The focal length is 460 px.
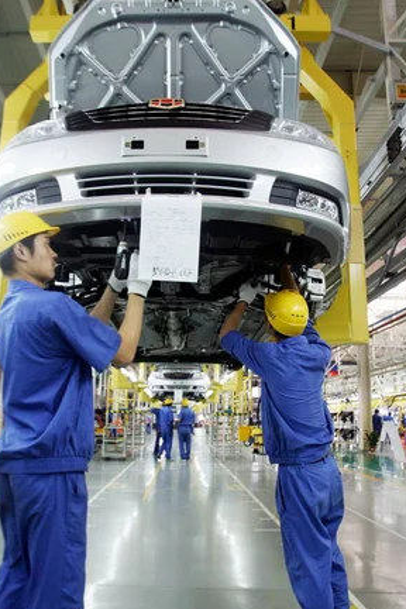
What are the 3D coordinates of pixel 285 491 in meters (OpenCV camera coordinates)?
(0.37, 0.85, 2.06)

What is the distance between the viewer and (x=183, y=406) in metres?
12.4

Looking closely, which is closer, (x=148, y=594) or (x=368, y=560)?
(x=148, y=594)

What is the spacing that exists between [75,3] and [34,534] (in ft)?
13.5

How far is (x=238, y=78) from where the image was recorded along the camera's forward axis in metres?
2.50

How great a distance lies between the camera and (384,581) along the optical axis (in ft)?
10.4

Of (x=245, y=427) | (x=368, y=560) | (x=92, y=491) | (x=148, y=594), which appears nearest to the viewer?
(x=148, y=594)

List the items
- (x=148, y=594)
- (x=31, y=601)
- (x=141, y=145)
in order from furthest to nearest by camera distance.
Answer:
(x=148, y=594)
(x=141, y=145)
(x=31, y=601)

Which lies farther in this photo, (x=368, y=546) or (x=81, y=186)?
(x=368, y=546)

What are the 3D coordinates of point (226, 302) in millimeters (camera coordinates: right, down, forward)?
(138, -7, 2856)

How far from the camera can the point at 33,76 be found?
292cm

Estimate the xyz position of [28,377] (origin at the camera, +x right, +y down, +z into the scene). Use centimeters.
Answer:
(-57, 24, 148)

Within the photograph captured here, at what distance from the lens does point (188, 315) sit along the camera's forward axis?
3.45 meters

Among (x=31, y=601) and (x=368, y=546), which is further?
(x=368, y=546)

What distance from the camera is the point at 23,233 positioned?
1605 millimetres

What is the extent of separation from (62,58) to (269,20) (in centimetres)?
107

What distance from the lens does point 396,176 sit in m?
4.82

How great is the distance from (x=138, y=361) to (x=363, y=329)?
2769 mm

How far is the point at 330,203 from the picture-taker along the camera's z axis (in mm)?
2036

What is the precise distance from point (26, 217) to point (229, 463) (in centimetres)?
1137

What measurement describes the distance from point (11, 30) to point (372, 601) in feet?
22.3

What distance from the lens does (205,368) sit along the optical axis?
992cm

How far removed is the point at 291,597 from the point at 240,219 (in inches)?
92.9
